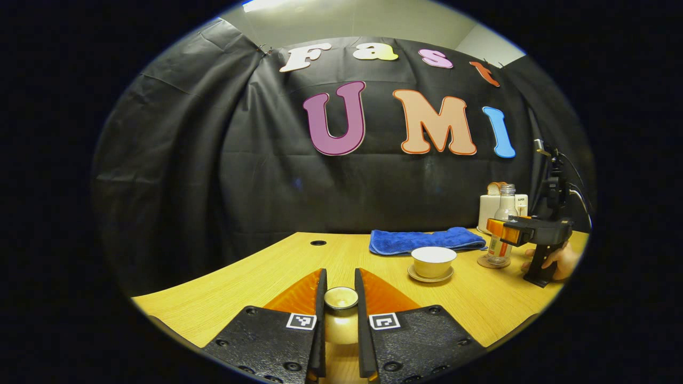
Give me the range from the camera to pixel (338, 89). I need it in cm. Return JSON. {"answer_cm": 51.2}
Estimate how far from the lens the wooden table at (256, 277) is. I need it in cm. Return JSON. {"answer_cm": 25.3}
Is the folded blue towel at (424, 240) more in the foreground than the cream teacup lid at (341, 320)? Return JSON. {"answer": false}
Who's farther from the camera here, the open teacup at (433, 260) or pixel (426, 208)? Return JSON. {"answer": "pixel (426, 208)"}
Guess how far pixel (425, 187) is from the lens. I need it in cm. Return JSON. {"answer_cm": 57.7}
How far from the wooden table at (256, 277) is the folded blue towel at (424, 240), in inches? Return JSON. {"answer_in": 15.6}
